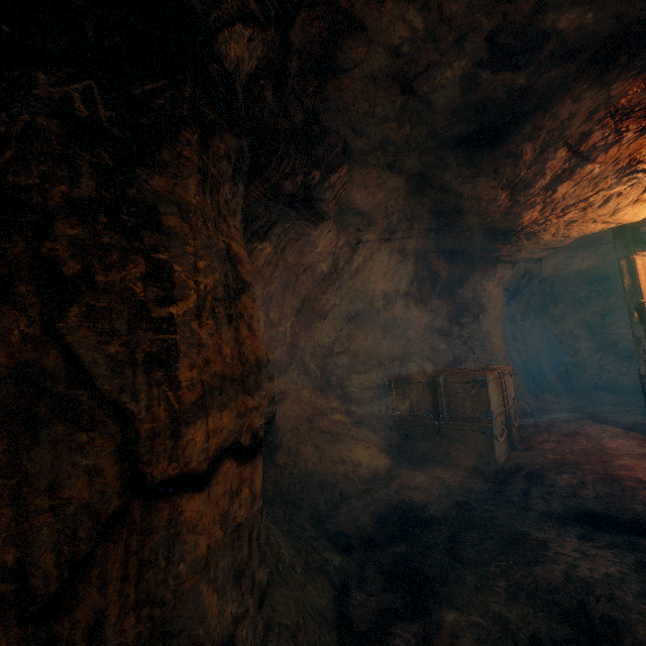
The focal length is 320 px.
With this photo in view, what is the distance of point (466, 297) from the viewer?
438 inches

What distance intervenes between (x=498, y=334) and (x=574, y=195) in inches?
242

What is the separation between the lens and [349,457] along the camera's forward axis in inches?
231

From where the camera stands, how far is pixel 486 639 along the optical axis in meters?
2.43

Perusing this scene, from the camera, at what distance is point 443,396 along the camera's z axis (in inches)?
255

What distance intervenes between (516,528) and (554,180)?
507 centimetres

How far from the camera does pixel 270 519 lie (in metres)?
3.95

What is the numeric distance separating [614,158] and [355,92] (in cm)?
425

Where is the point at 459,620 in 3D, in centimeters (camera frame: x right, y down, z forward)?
(111, 242, 262)

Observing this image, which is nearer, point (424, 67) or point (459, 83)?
point (424, 67)

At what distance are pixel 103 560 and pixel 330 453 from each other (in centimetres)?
470

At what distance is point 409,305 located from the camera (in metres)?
10.9

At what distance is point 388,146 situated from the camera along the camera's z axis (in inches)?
180

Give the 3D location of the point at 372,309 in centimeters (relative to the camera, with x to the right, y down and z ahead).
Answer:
(162, -44, 1048)

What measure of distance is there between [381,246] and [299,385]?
4592 mm

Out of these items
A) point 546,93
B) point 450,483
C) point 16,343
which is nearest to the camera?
point 16,343

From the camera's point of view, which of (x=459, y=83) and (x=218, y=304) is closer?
(x=218, y=304)

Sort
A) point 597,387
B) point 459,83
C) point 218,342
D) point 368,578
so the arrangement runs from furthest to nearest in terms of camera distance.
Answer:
point 597,387 > point 459,83 > point 368,578 > point 218,342

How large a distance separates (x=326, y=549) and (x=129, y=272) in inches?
140

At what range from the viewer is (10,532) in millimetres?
1275

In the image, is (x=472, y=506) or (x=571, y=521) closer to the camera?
(x=571, y=521)

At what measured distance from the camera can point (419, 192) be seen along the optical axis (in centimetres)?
580

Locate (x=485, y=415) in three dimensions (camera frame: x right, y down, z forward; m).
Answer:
(3.01, 1.71, 5.99)
